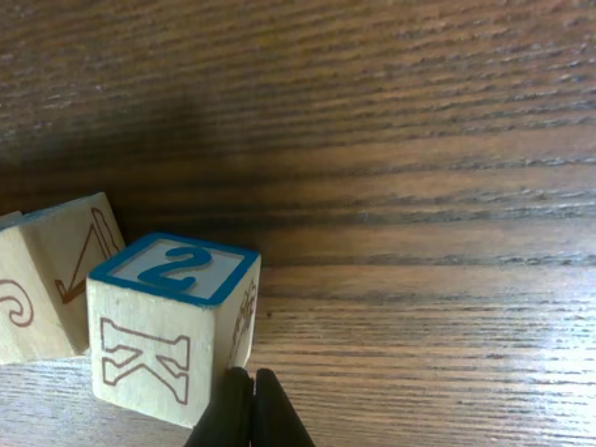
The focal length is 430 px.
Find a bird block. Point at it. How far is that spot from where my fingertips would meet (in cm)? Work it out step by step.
Where the fingertips would meet: at (247, 389), depth ≈ 9.5 cm
Bird block: at (171, 292), depth ≈ 8.0 cm
Ahead = object depth - fingertip depth = 8.0 - 9.5 = -1.5 cm
Right of the fingertips ≈ -1.4 cm
Down from the fingertips ≈ -2.4 cm
Straight-line distance = √(ahead² + right² + down²) = √((-1.5)² + (-1.4)² + (-2.4)²) = 3.2 cm
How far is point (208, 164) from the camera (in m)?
0.10
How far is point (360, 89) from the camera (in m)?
0.09
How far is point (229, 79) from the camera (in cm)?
9.3
